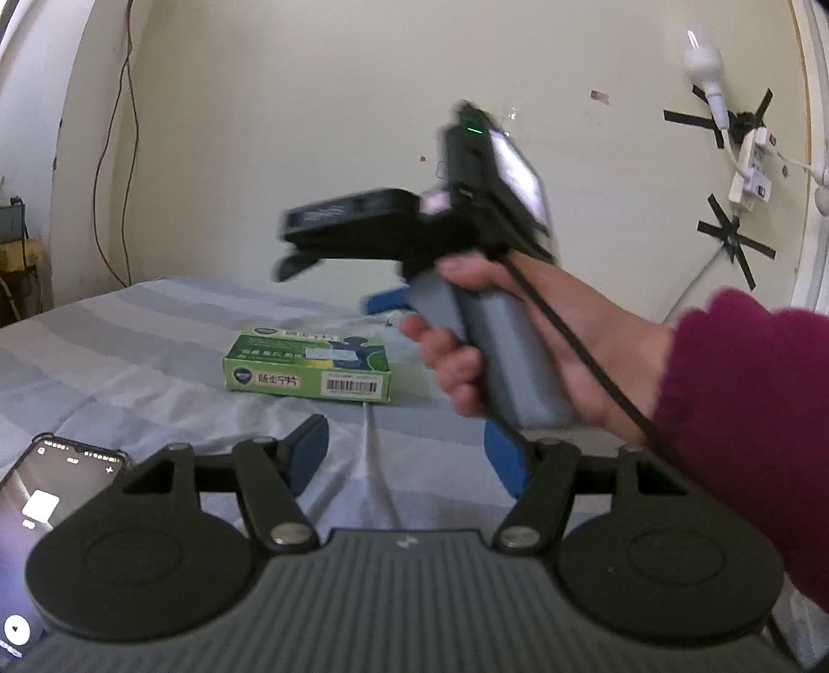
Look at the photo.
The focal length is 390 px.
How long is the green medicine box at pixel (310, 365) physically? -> 12.4 cm
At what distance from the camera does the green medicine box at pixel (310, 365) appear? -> 27.3 cm
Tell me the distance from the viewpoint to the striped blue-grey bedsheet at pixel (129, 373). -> 25.0 cm
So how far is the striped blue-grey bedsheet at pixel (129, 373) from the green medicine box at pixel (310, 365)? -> 15.2 cm
